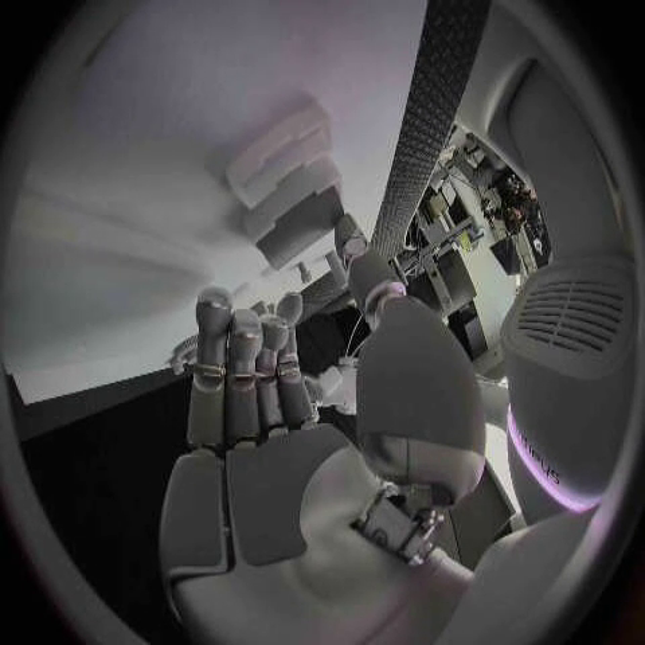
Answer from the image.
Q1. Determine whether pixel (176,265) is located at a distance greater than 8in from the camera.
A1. No.

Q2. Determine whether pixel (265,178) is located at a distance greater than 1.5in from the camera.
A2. Yes.

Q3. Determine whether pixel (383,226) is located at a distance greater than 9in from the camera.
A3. Yes.

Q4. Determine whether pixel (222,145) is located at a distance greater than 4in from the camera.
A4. No.

